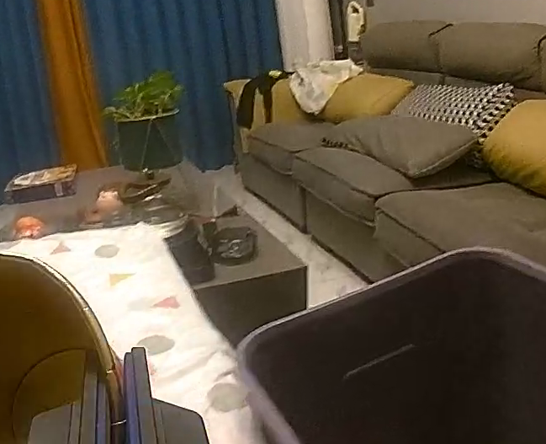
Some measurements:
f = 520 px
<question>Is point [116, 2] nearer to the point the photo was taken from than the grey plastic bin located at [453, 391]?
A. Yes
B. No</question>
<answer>B</answer>
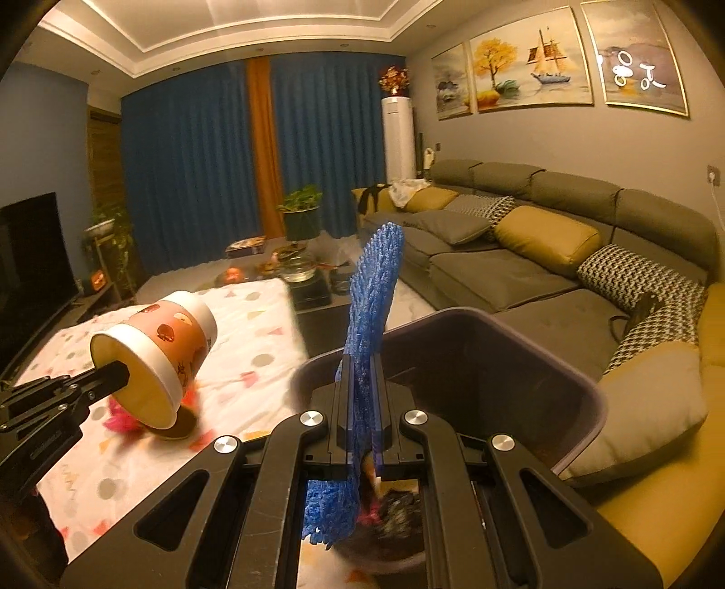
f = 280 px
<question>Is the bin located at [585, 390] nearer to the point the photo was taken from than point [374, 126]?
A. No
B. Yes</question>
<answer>B</answer>
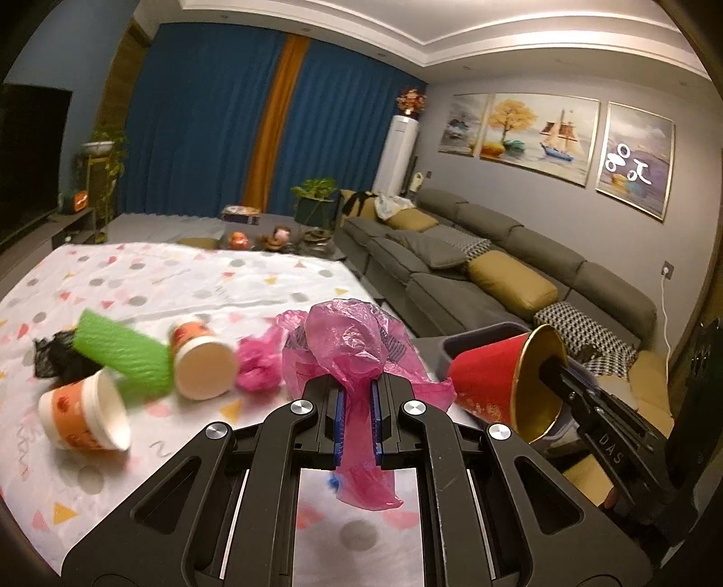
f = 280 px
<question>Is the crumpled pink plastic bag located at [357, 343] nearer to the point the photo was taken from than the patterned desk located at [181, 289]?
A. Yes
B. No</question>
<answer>A</answer>
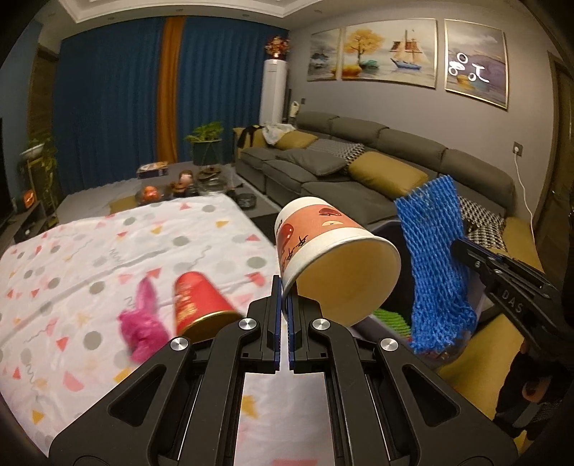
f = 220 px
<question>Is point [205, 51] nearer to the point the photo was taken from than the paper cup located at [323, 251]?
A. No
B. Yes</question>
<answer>A</answer>
